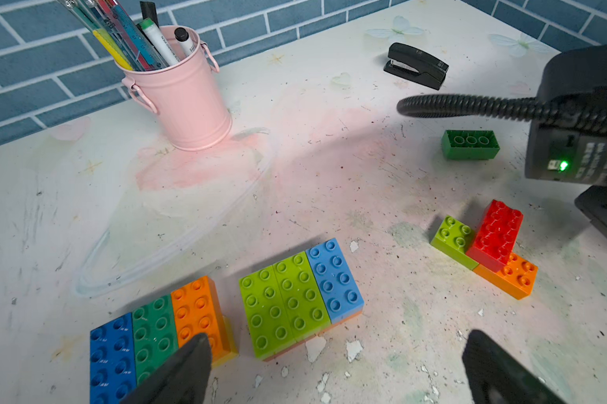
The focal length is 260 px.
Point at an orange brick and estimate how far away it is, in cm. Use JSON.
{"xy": [512, 280], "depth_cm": 25.5}
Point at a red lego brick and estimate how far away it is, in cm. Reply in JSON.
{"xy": [489, 250], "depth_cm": 25.1}
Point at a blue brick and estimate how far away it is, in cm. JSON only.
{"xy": [339, 290], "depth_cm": 23.3}
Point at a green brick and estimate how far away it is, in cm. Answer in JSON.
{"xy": [455, 235], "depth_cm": 28.0}
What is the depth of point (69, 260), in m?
0.292
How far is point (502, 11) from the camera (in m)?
0.596
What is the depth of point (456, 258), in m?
0.282
